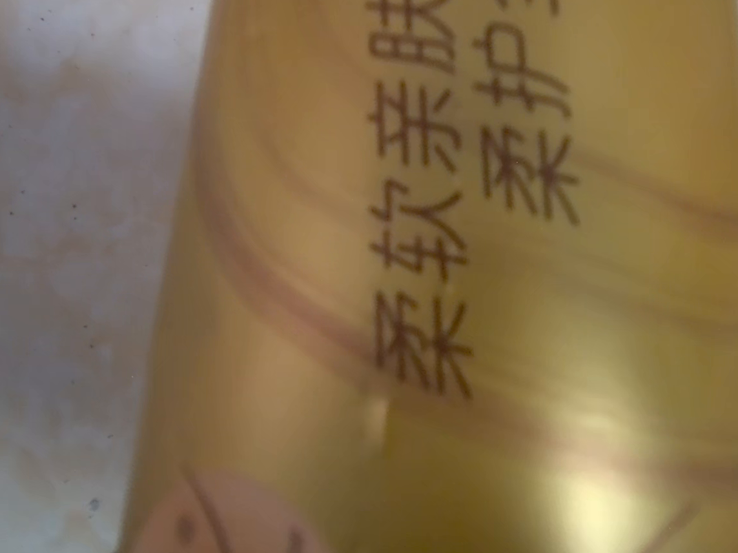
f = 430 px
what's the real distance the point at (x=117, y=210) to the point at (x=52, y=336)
39 millimetres
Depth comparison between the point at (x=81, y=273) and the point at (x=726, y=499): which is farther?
the point at (x=81, y=273)
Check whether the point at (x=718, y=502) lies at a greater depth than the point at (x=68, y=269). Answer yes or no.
no
